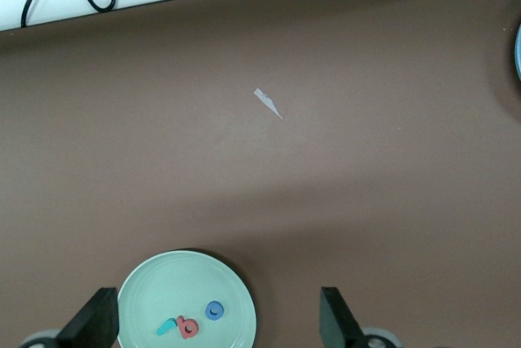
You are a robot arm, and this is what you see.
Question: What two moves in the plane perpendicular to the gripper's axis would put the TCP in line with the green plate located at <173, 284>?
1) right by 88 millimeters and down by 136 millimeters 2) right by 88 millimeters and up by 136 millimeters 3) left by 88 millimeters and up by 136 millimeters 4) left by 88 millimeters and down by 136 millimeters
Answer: 4

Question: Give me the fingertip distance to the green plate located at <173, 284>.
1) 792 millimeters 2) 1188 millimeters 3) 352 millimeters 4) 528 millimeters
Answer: 3

